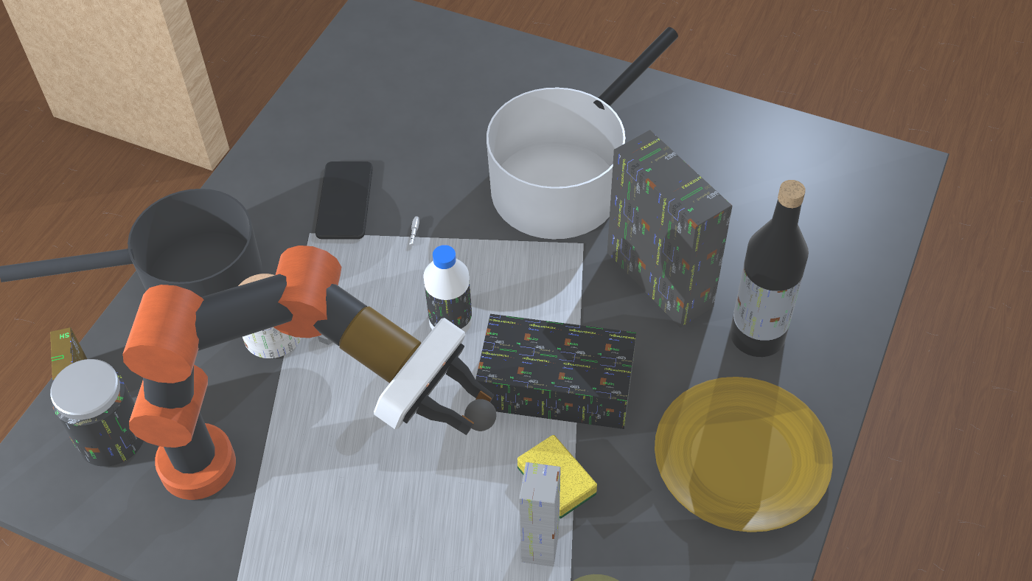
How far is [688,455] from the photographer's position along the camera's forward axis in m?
1.602

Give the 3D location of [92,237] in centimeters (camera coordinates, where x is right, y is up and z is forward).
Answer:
(-89.9, 11.3, 264.7)

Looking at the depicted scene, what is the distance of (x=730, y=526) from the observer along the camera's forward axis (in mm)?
1525

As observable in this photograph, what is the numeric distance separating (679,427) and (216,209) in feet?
2.398

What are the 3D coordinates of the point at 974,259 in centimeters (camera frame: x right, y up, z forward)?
(94.5, 6.5, 257.0)

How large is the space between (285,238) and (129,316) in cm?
24.8

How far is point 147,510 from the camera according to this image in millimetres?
1574

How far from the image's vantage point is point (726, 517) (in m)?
1.538

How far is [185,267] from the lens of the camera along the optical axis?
1803 millimetres

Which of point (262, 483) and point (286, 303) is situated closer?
point (286, 303)

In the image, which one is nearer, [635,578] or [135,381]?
[635,578]

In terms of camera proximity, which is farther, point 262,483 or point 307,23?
point 307,23

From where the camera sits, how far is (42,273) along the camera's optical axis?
1669 mm

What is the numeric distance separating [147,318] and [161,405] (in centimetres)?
14.3

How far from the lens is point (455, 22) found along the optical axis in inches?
83.24

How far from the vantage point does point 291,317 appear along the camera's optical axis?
56.13 inches

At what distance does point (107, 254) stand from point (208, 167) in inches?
42.60
